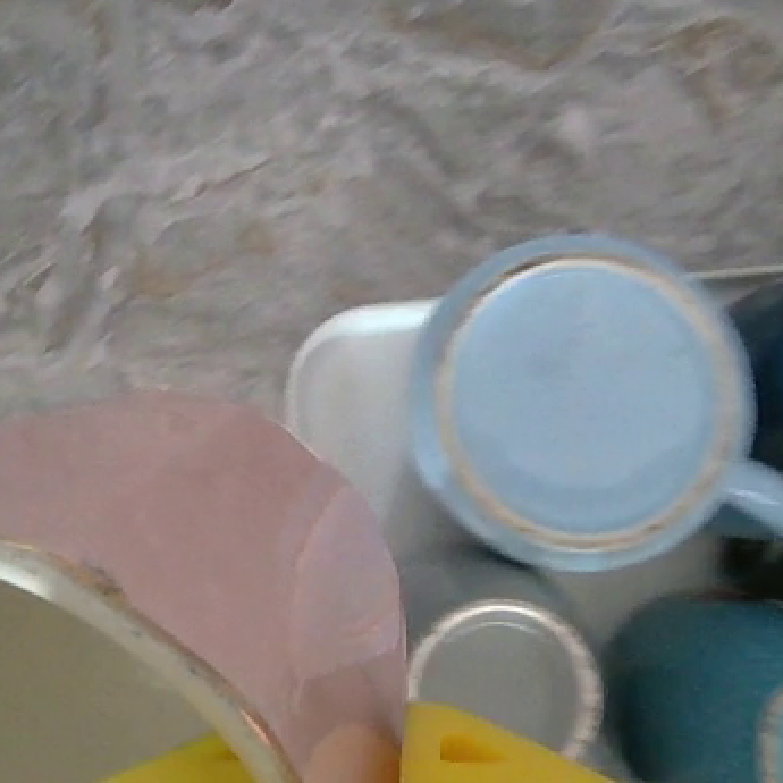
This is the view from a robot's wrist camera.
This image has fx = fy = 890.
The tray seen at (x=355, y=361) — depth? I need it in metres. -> roughly 0.352 m
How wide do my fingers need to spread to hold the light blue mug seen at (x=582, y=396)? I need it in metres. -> roughly 0.103 m
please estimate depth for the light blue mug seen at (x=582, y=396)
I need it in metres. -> roughly 0.265 m
